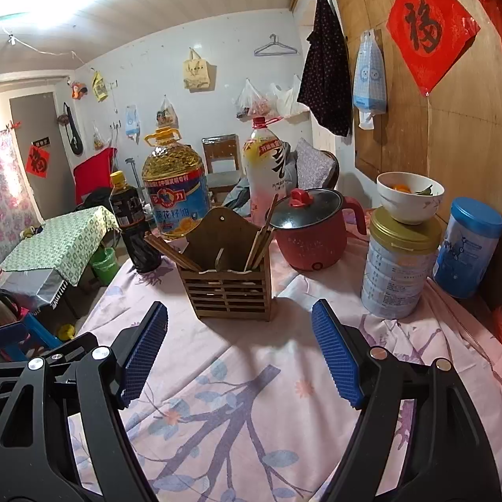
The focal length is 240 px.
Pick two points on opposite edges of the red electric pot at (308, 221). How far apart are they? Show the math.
Real size ≈ 18.2 cm
Edges: (282, 254), (347, 197)
Size in pixels = sqrt((347 - 282)^2 + (254 - 197)^2) = 86 px
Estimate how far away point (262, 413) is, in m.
0.28
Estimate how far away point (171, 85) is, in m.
2.13
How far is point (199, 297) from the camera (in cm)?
42.1
